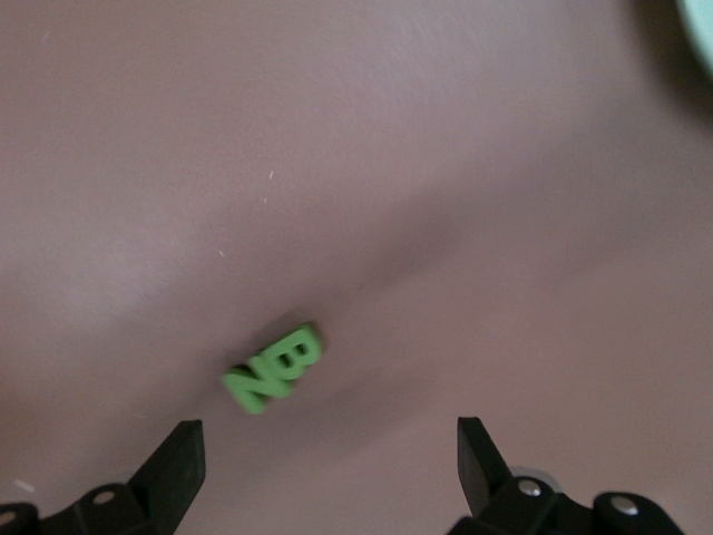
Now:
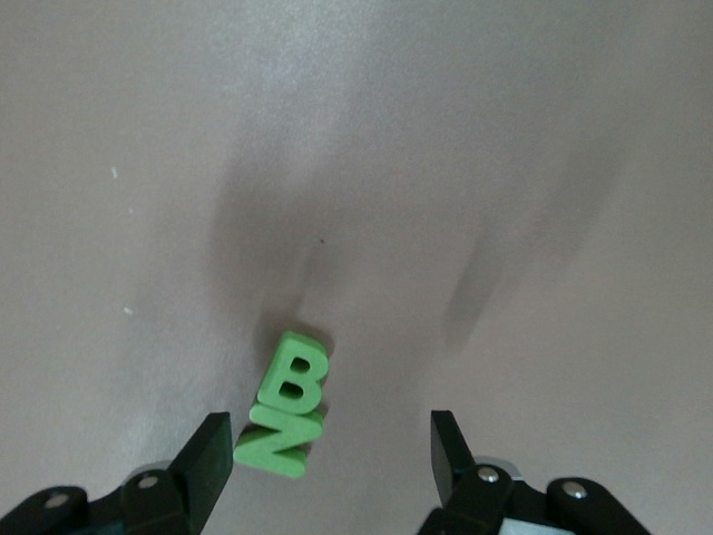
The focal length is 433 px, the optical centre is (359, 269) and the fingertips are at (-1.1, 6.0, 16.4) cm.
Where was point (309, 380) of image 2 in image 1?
[299, 361]
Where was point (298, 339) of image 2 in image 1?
[308, 331]
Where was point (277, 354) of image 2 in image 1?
[288, 335]
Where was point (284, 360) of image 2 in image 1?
[291, 341]
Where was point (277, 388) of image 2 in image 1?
[276, 355]
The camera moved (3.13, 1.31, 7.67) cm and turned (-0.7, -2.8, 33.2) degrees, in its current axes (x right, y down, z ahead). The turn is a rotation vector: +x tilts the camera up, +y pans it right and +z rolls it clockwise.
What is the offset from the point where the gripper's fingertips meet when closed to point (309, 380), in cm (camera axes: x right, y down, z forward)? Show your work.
Match in image 1: (299, 361)
Lens distortion: small
With the camera's turn undone = (299, 361) rotated by (0.7, 2.8, -33.2) degrees = (378, 367)
Disparity in x = 378 - 309 = 69 px
Pixels from centre = 378 - 359 = 19 px
Depth = (focal length * move right - pixels from centre * move ahead) / disparity = (433 * 3.13 - 19 * 7.67) / 69 = (1355.29 - 145.73) / 69 = 1209.56 / 69 = 17.5 cm
Right of the camera = (x - centre x) * depth / focal length = (309 - 359) * 17.5 / 433 = -2.0 cm
Down from the camera = (y - centre y) * depth / focal length = (380 - 269) * 17.5 / 433 = 4.5 cm
From the fingertips = (right, down, depth) - fingertips = (-2.0, 4.5, 17.5) - (-1.1, 6.0, 16.4) = (-0.9, -1.5, 1.1) cm
Between the fingers? maybe
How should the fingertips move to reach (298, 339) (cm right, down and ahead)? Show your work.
Match in image 1: (308, 331)
Lens distortion: small
With the camera's turn undone = (308, 331) rotated by (0.7, 2.8, -33.2) degrees = (369, 338)
Disparity in x = 369 - 298 = 71 px
Pixels from centre = 369 - 359 = 10 px
Depth = (focal length * move right - pixels from centre * move ahead) / disparity = (433 * 3.13 - 10 * 7.67) / 71 = (1355.29 - 76.7) / 71 = 1278.59 / 71 = 18.0 cm
Right of the camera = (x - centre x) * depth / focal length = (298 - 359) * 18.0 / 433 = -2.5 cm
Down from the camera = (y - centre y) * depth / focal length = (339 - 269) * 18.0 / 433 = 2.9 cm
From the fingertips = (right, down, depth) - fingertips = (-2.5, 2.9, 18.0) - (-1.1, 6.0, 16.4) = (-1.4, -3.1, 1.6) cm
Between the fingers? no
